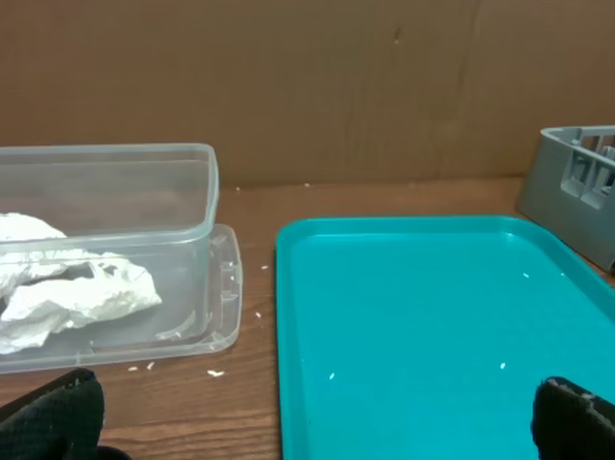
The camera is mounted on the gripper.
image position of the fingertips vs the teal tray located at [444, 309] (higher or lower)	Lower.
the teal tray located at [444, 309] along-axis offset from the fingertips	25.6 centimetres.
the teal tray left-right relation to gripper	Right.
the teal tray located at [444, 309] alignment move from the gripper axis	Right 10.9 centimetres, down 16.0 centimetres.
